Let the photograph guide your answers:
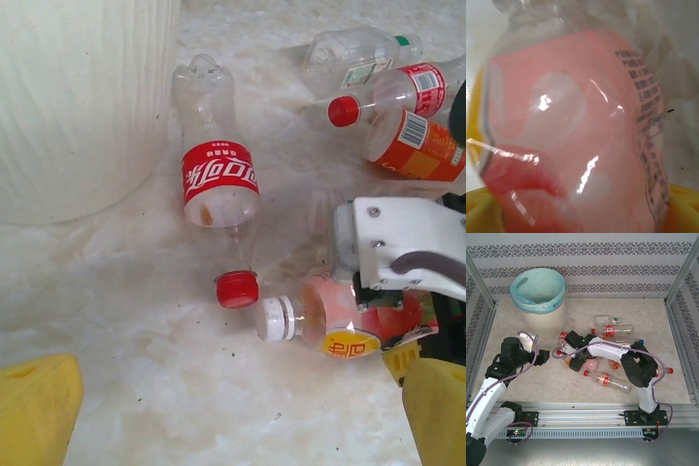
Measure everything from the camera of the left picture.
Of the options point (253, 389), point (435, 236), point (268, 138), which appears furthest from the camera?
point (268, 138)

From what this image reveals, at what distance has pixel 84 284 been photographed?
296 millimetres

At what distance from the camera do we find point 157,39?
0.232 m

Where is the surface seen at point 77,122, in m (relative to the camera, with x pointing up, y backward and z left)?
(0.066, -0.229, 0.093)

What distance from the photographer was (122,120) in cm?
25.5

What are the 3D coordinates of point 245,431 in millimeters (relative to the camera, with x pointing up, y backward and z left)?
(-137, -261, -8)

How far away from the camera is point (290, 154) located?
15.69 inches

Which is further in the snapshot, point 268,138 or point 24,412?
point 268,138

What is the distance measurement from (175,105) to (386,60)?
9.92 inches

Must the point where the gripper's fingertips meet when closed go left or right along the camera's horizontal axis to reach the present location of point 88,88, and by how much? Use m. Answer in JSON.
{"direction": "left", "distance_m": 0.083}

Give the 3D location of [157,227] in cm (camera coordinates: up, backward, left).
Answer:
(0.4, -33.0, 6.4)

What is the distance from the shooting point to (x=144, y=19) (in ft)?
0.685

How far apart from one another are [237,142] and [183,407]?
206 mm

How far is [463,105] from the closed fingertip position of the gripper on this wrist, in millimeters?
136

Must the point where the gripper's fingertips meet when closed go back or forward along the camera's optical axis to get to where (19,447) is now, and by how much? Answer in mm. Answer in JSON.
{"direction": "back", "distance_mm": 23}

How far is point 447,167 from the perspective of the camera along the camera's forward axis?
0.363m

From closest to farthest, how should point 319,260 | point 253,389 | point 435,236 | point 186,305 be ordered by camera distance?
point 435,236 → point 253,389 → point 186,305 → point 319,260

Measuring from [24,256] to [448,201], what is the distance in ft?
0.996

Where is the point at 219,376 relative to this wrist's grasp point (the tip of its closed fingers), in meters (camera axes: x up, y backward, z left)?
(-0.069, -0.183, 0.013)

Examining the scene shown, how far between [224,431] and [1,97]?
0.790 feet

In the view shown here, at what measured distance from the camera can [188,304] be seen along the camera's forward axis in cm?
30.0

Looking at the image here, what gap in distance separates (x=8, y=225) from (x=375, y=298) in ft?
0.924

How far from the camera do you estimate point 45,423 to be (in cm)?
7.9

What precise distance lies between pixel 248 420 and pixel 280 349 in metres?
0.057

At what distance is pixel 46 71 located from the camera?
19.0cm

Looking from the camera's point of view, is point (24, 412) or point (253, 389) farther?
point (253, 389)

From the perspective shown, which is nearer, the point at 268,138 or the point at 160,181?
the point at 160,181
